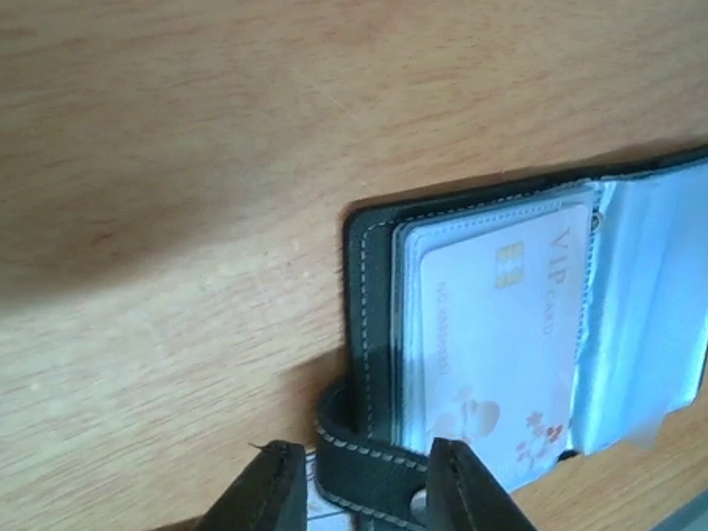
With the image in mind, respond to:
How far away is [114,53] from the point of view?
0.10m

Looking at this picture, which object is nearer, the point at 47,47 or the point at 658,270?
the point at 47,47

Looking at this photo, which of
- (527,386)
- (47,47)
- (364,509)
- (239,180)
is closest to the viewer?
(47,47)

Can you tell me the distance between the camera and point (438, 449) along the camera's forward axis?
9.0 centimetres

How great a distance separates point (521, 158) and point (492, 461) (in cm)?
8.8

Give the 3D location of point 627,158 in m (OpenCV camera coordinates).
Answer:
(0.081, -0.031, 0.178)

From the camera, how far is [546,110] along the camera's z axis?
0.15m

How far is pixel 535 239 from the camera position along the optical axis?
0.15 m

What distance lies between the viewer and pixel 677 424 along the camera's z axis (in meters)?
0.25

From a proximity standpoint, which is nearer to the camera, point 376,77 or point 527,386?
point 376,77

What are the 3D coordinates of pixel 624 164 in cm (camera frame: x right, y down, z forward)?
(7.9, -2.9, 17.6)

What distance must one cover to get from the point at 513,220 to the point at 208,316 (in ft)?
0.25

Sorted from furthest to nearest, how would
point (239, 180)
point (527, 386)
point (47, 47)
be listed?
point (527, 386) → point (239, 180) → point (47, 47)

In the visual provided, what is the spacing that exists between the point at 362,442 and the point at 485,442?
0.05 m

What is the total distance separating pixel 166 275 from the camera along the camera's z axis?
12.2cm

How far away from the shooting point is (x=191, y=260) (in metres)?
0.12

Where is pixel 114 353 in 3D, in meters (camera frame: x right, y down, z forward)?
(-0.048, 0.018, 0.122)

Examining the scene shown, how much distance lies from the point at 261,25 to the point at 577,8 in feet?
0.27

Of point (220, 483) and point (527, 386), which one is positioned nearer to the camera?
point (220, 483)

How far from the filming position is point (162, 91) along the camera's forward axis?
0.11 m

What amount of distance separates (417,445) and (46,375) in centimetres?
9.1

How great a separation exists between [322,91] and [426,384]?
0.250 feet

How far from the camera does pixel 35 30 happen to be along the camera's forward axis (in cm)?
9.7
